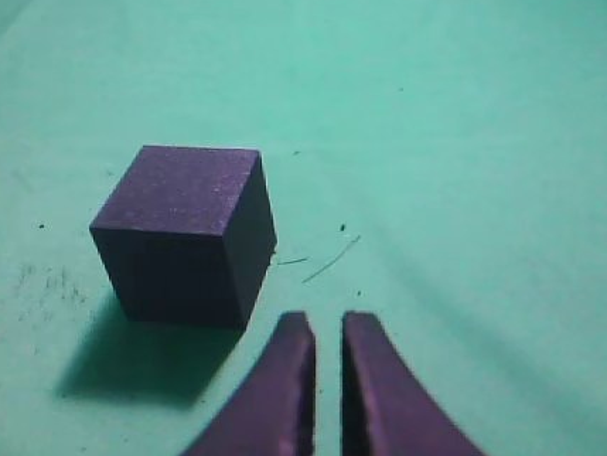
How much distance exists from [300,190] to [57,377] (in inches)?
5.91

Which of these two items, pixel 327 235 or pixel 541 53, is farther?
pixel 541 53

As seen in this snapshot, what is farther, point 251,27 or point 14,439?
point 251,27

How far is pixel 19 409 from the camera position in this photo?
29.6 cm

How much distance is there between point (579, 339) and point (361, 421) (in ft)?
0.764

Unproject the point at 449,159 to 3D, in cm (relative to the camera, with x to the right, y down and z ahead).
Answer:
(8.2, -3.9, 38.8)

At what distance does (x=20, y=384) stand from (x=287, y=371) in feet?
0.800

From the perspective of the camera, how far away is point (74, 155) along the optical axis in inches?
16.76

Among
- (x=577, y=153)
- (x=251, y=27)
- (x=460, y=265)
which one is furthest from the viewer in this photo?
(x=251, y=27)

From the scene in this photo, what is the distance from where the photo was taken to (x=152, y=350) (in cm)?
30.9

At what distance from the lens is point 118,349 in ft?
1.023

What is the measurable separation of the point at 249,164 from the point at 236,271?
1.77 inches

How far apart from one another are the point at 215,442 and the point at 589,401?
0.230 meters

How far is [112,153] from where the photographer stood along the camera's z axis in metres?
0.423

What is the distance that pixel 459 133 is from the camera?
405 mm

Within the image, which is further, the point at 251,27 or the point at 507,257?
the point at 251,27

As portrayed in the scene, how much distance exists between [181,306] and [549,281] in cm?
16.5

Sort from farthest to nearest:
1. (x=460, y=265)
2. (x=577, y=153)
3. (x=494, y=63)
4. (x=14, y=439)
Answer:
(x=494, y=63)
(x=577, y=153)
(x=460, y=265)
(x=14, y=439)

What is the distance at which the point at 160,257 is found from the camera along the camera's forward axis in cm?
28.3

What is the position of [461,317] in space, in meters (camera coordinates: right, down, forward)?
(0.069, 0.039, 0.306)

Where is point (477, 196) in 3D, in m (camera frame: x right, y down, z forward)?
(0.092, -0.017, 0.363)

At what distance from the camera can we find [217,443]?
7.9 cm

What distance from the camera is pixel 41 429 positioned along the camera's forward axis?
0.946 ft
